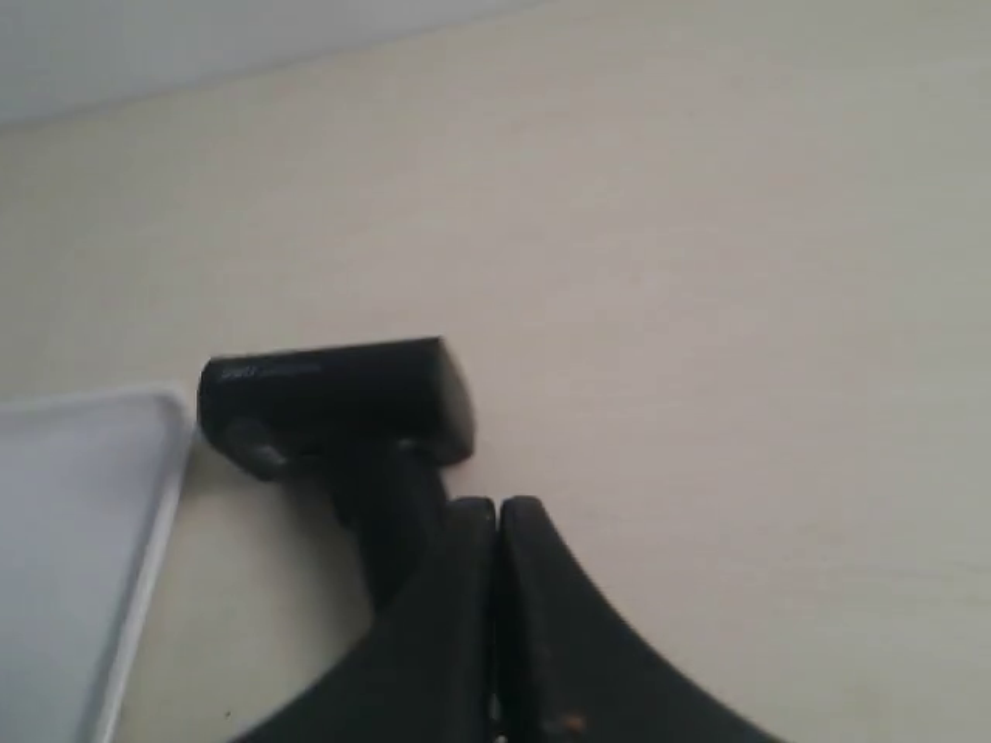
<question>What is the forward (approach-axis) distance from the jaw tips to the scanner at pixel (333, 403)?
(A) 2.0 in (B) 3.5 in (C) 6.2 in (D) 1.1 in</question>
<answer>(C)</answer>
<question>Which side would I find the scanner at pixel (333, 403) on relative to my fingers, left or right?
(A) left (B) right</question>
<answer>(A)</answer>
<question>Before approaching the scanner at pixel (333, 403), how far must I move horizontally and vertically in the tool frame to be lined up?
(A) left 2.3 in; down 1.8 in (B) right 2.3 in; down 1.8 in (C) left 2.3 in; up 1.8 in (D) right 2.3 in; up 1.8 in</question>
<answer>(A)</answer>
